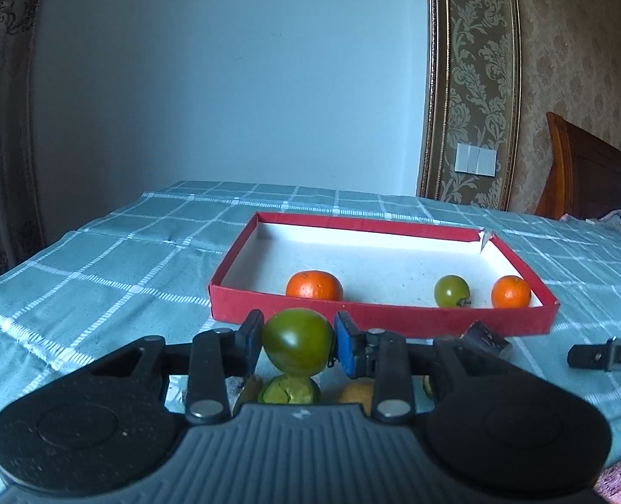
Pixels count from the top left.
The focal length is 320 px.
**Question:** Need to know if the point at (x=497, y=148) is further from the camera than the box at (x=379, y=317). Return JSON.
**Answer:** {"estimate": true}

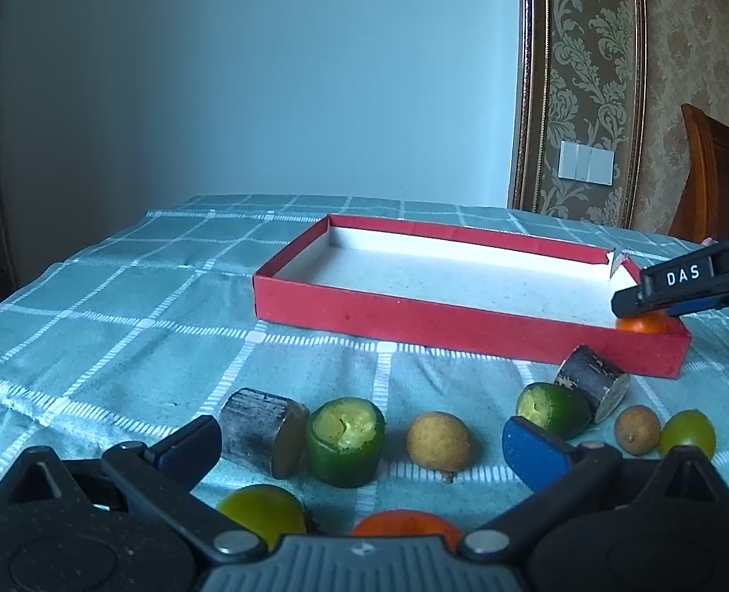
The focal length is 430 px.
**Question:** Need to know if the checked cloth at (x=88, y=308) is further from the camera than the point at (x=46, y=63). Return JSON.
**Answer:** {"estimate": false}

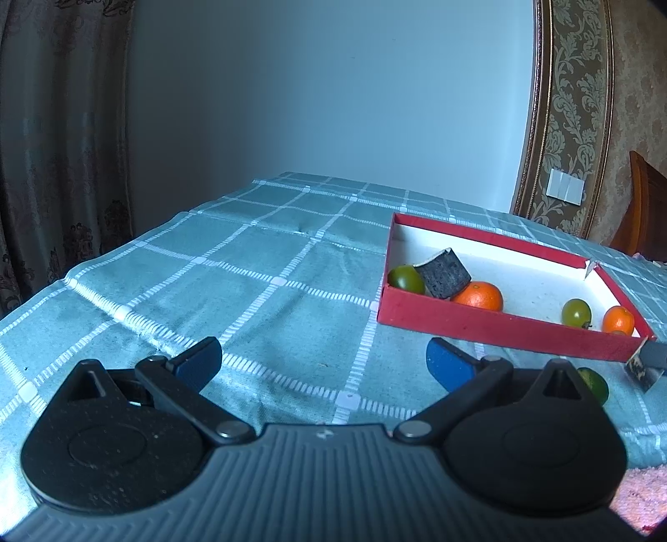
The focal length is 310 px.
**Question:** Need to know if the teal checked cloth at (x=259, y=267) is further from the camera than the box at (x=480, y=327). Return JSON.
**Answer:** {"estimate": true}

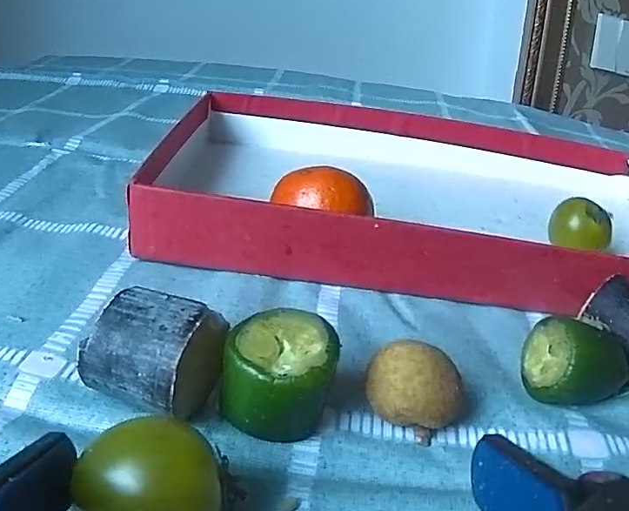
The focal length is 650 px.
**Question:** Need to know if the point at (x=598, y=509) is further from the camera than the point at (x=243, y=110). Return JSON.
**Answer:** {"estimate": false}

